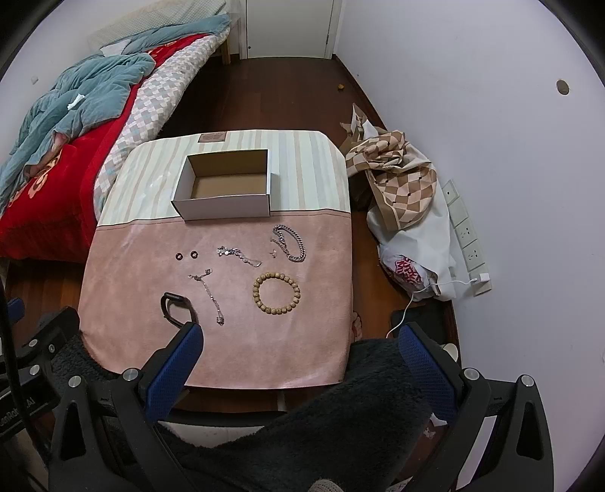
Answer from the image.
1. I need to know which of point (304, 414) and point (441, 123) is farther from the camera. Tell me briefly.
Between point (304, 414) and point (441, 123), the more distant from the lens is point (441, 123).
2. Compared with point (385, 210), is point (194, 438) closer to the camera?
Yes.
3. Measure the straight-line distance from point (424, 323) to point (441, 123). Tell me briefly.
Measured in 3D, the distance from point (424, 323) to point (441, 123) is 0.813 m.
4. Depth estimate for point (216, 241), please. Tell me briefly.
Measured from the camera, point (216, 241) is 0.417 m away.
